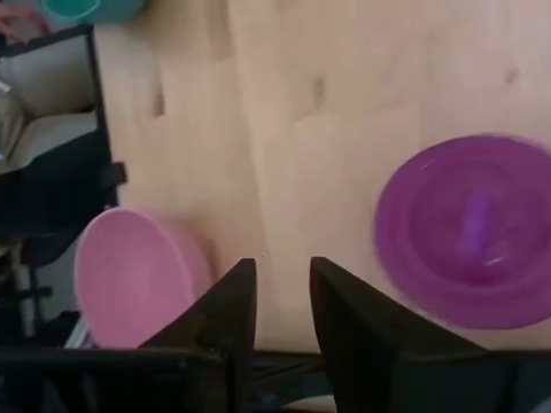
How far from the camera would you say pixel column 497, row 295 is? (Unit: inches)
9 inches.

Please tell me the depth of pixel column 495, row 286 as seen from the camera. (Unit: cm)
24 centimetres.

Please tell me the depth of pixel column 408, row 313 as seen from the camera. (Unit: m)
0.07 metres.

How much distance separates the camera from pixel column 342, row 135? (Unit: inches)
12 inches.

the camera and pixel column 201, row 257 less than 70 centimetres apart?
Yes.

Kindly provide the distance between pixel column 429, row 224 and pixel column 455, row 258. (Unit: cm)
3 centimetres.

